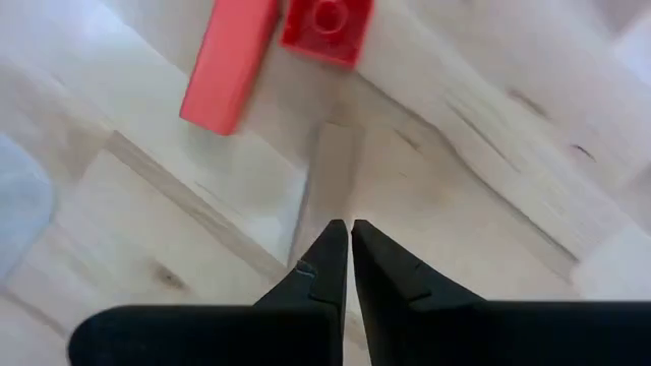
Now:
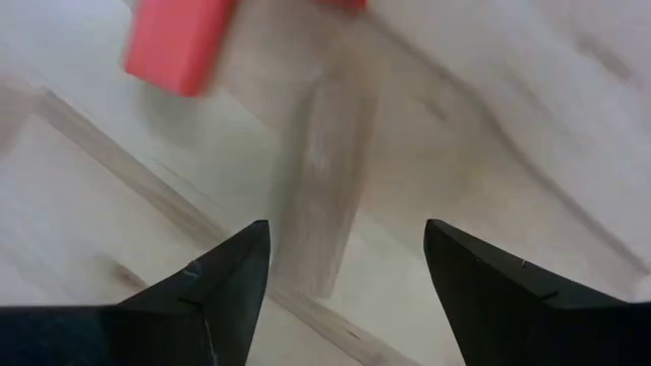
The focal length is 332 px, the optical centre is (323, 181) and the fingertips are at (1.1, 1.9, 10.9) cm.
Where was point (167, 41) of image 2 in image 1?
[212, 96]
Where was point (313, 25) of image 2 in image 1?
[317, 82]
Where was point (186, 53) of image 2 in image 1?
[226, 104]
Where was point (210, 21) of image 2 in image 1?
[243, 82]
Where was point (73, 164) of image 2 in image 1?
[132, 187]
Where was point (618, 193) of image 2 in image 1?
[550, 201]
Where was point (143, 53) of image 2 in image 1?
[193, 104]
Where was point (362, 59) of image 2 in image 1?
[353, 105]
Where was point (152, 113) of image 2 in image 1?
[195, 147]
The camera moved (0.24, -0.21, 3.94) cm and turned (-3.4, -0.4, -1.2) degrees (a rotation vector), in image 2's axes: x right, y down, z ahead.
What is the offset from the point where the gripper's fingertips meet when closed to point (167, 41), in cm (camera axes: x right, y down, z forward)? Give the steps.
Same point in image 1: (212, 96)
Lens distortion: small
Without the rotation = (212, 96) rotated by (3.4, 0.4, 1.2) degrees = (215, 73)
Shift in x = 215 - 167 = 48 px
Pixels from centre = 215 - 323 = -108 px
Depth = (focal length * move right - pixels from centre * move ahead) / shift = (332 * 0.24 - (-108) * 3.94) / 48 = (79.68 - (-425.52)) / 48 = 505.2 / 48 = 10.5 cm
Right of the camera = (x - centre x) * depth / focal length = (167 - 323) * 10.5 / 332 = -4.9 cm
Down from the camera = (y - centre y) * depth / focal length = (41 - 181) * 10.5 / 332 = -4.4 cm
Offset = (right, down, depth) - fingertips = (-4.9, -4.4, 10.5) - (1.1, 1.9, 10.9) = (-6.0, -6.3, -0.4) cm
Would closing now pinch that exact spot? no
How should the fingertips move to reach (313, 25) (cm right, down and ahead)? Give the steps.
Same point in image 1: (317, 82)
Lens distortion: small
Without the rotation = (317, 82) rotated by (3.4, 0.4, 1.2) degrees = (322, 60)
Shift in y = 60 - 25 = 35 px
Pixels from centre = 60 - 181 = -121 px
Depth = (focal length * move down - pixels from centre * move ahead) / shift = (332 * (-0.21) - (-121) * 3.94) / 35 = (-69.72 - (-476.74)) / 35 = 407.02 / 35 = 11.6 cm
Right of the camera = (x - centre x) * depth / focal length = (313 - 323) * 11.6 / 332 = -0.3 cm
Down from the camera = (y - centre y) * depth / focal length = (25 - 181) * 11.6 / 332 = -5.5 cm
Offset = (right, down, depth) - fingertips = (-0.3, -5.5, 11.6) - (1.1, 1.9, 10.9) = (-1.4, -7.4, 0.7) cm
Would closing now pinch that exact spot? no
